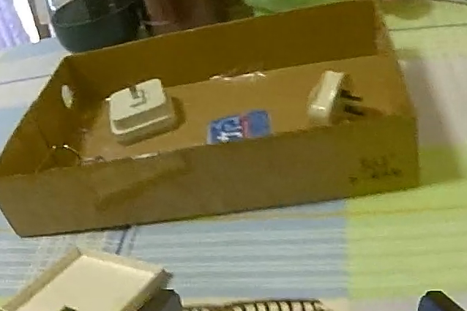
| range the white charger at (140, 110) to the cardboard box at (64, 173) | 13.3 centimeters |
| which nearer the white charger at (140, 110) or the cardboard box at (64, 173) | the cardboard box |
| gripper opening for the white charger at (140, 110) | 6.2 centimeters |
